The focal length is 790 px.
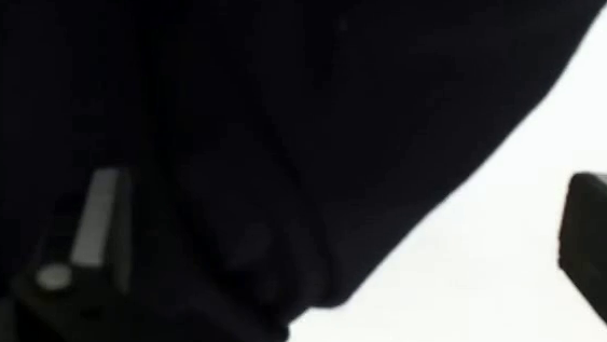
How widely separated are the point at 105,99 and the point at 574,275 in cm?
10.5

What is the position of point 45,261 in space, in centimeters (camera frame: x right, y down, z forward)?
(-4.1, 1.5, 12.4)

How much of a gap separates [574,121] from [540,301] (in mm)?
154

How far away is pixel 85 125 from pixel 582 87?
0.36 metres

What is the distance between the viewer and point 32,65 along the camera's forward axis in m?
0.18

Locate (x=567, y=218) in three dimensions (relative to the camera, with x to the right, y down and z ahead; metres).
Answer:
(0.052, 0.009, 0.169)

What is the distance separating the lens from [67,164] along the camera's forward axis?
17.4 centimetres

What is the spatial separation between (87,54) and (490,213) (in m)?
0.38

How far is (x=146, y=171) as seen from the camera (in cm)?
16.8

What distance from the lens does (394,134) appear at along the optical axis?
15.1cm

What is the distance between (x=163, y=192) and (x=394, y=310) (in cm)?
42.4

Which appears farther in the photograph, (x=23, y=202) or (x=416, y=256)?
(x=416, y=256)

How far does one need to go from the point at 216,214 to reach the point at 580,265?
0.07 metres

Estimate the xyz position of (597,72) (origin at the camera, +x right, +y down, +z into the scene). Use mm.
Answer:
(162, -56, 466)

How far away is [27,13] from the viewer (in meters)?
0.19

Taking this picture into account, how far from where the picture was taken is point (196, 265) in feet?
0.54

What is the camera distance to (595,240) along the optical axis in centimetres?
15.8

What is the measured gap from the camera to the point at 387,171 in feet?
0.51

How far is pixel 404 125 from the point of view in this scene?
150 mm
